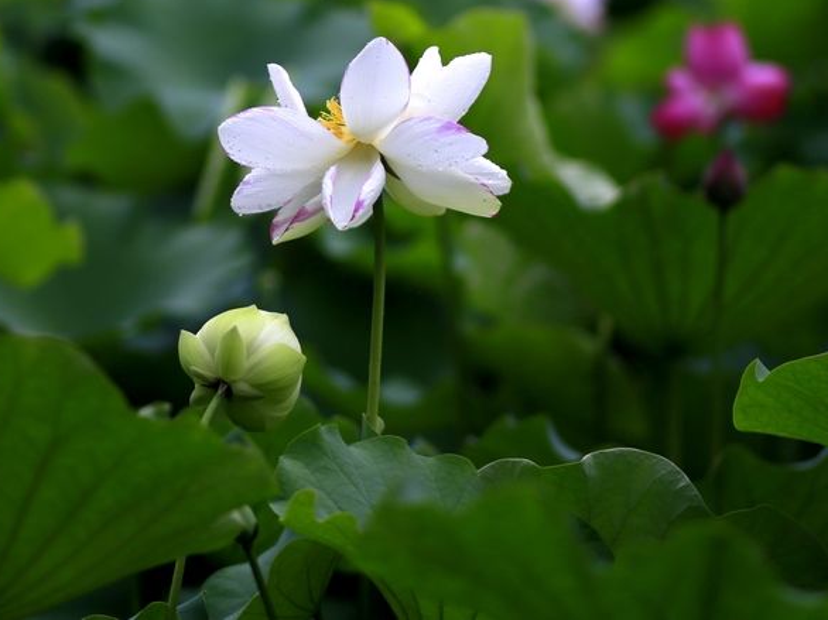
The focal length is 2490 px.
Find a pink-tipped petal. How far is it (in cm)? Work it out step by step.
Position in the image: (279, 140)
Edges: (219, 132), (348, 148)
Size in the image = √((348 - 219)² + (148 - 132)²) = 130 px
True size ≈ 8.7 cm
Depth = focal length · true size / size in the image = 2490 · 8.7 / 130 = 166.6 cm
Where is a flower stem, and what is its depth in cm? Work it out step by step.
Position in the image: (718, 342)
Edges: (715, 455), (724, 209)
Size in the image = √((724 - 715)² + (455 - 209)²) = 246 px
True size ≈ 22.4 cm
Depth = focal length · true size / size in the image = 2490 · 22.4 / 246 = 226.7 cm
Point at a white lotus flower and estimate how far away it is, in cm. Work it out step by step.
Position in the image: (366, 144)
Edges: (228, 156), (482, 139)
Size in the image = √((482 - 228)² + (156 - 139)²) = 255 px
True size ≈ 17.2 cm
Depth = focal length · true size / size in the image = 2490 · 17.2 / 255 = 168.0 cm
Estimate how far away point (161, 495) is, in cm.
157.7
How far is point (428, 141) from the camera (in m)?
1.660
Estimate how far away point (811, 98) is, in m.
3.417
